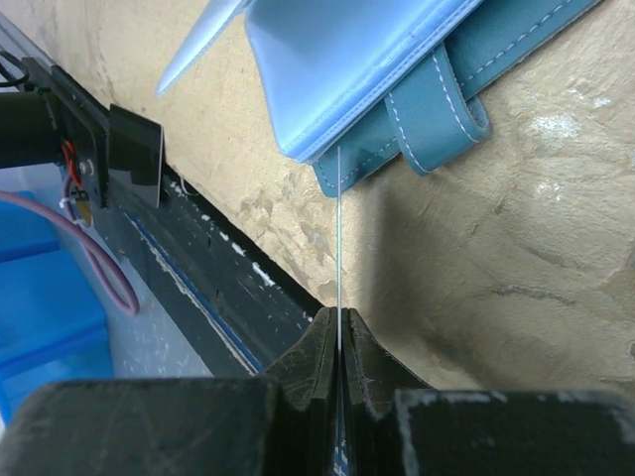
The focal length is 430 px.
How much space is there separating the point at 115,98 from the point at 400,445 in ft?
1.131

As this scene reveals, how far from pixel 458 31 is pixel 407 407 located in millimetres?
99

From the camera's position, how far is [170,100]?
0.253m

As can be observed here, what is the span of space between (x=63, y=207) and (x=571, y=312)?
0.512m

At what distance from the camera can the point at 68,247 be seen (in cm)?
54.7

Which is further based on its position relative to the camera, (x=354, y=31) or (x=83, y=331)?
(x=83, y=331)

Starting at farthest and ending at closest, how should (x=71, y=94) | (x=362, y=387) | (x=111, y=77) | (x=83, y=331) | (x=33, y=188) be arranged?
(x=33, y=188) > (x=83, y=331) > (x=71, y=94) > (x=111, y=77) > (x=362, y=387)

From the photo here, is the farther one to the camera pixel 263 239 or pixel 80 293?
pixel 80 293

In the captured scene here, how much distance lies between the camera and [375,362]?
9.1cm

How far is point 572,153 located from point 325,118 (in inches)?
2.58

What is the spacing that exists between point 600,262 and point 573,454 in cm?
8.8

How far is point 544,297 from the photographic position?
0.113 meters

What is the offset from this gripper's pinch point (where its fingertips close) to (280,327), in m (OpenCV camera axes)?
(-0.026, 0.017, 0.070)

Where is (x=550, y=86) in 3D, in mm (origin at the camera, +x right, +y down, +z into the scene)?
(55, -36, 99)

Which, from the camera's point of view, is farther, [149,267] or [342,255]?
[149,267]

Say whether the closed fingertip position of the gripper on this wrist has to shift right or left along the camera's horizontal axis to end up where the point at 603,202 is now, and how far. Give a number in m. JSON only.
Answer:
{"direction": "right", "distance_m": 0.059}

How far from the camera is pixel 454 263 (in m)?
0.132

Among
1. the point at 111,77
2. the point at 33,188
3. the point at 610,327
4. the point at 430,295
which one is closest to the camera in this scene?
the point at 610,327

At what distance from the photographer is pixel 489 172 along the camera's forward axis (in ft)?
0.381

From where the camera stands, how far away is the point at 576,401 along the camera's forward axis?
3.1cm

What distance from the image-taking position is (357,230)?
0.533 ft

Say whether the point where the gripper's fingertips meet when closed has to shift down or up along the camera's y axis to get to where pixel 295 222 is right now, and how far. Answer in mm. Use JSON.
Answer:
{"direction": "up", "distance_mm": 35}

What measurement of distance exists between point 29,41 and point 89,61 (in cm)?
18.1

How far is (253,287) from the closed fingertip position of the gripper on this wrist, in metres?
0.089

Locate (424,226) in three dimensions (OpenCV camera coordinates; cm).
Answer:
(3.5, -0.4, 13.8)

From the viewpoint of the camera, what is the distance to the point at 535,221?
0.110 meters

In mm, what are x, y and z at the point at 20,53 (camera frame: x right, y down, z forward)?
(-322, -201, 489)
